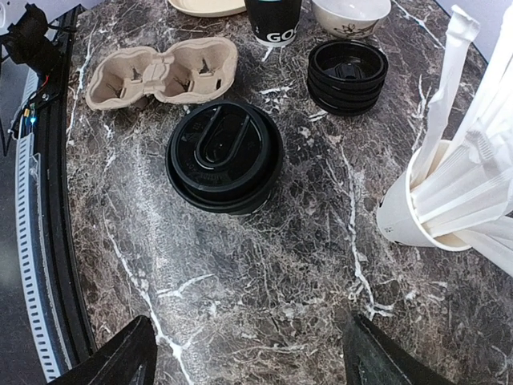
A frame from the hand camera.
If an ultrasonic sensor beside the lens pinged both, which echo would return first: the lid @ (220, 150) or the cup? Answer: The lid
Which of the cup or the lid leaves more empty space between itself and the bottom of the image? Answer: The cup
